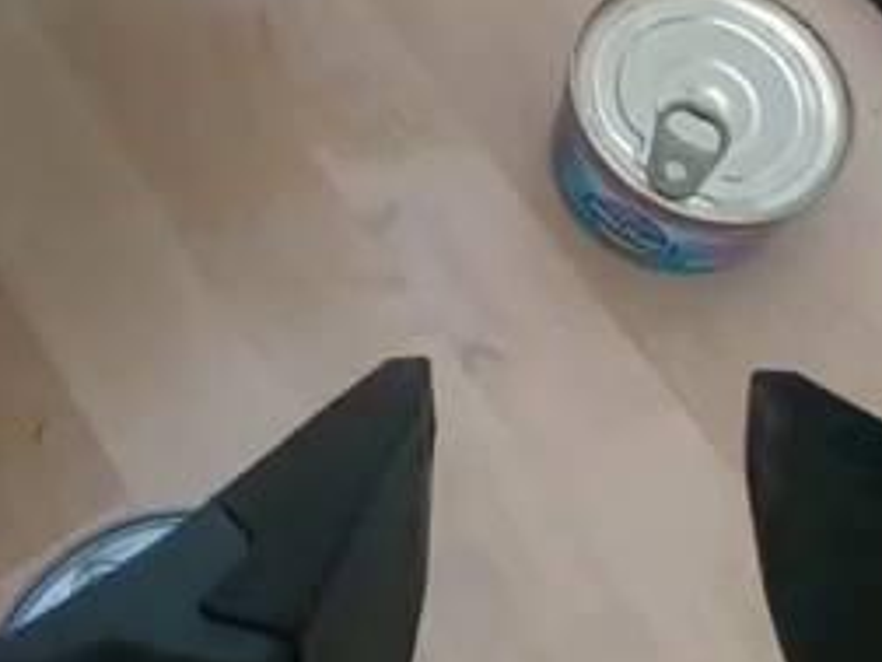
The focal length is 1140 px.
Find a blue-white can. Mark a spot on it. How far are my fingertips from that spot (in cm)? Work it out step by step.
Where the fingertips would meet: at (611, 405), depth ≈ 10.9 cm
Blue-white can: at (705, 117), depth ≈ 32.8 cm
Forward = object depth - fingertip depth = 32.8 - 10.9 = 21.9 cm
Right of the fingertips ≈ 4.8 cm
Down from the fingertips ≈ -4.6 cm
Straight-line distance = √(forward² + right² + down²) = √(21.9² + 4.8² + (-4.6)²) = 22.9 cm
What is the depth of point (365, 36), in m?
0.364
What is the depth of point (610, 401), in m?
0.324
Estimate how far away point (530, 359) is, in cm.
32.5
